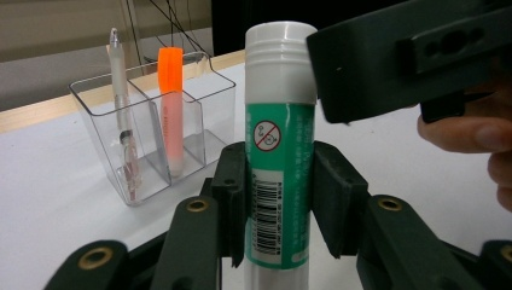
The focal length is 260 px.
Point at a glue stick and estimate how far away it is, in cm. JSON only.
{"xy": [279, 151], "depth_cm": 8.0}
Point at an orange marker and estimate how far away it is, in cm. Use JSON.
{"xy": [172, 109], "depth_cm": 21.4}
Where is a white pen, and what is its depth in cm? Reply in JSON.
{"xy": [123, 109], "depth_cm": 18.6}
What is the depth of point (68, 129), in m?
0.320
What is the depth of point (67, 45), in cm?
136.3
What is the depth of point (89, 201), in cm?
24.2
